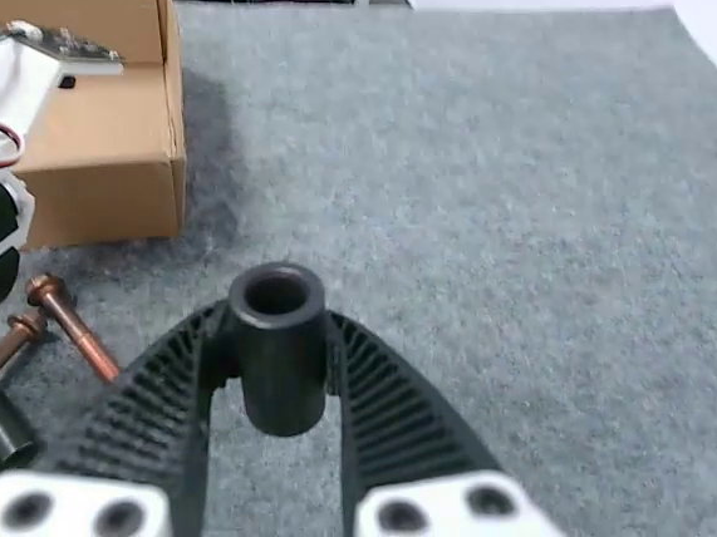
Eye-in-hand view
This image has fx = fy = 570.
The upright black sleeve — how long is it in mm? Just the number.

42

Quick one: depth of the upright black sleeve in mm? Just the number.

114

What gripper opening do I need for the upright black sleeve in mm? Just the number.

19

